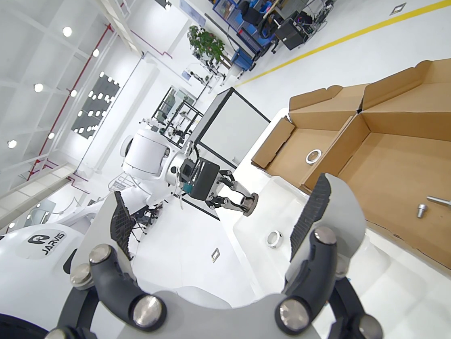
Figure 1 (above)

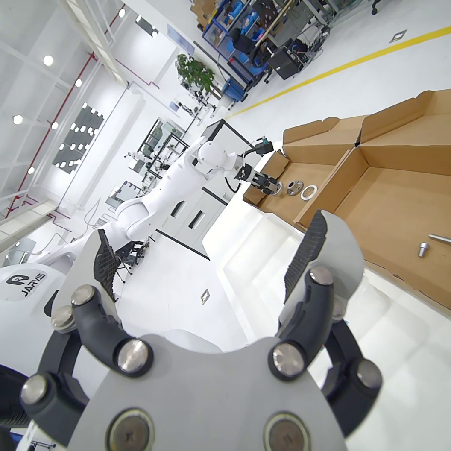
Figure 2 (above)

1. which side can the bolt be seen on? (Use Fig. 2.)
right
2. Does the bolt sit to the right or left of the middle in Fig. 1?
right
